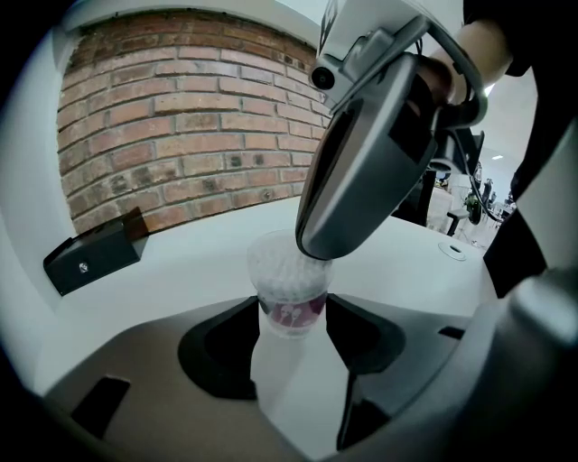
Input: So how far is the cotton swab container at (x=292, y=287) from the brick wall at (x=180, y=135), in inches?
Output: 16.5 inches
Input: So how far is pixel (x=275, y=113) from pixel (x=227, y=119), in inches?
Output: 6.7 inches
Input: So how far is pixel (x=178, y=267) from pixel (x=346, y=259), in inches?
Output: 10.1 inches
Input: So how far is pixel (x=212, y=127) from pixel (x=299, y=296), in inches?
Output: 17.0 inches
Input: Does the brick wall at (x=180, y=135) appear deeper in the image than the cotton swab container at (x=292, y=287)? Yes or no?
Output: Yes
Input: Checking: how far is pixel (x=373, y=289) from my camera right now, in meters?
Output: 0.138 meters
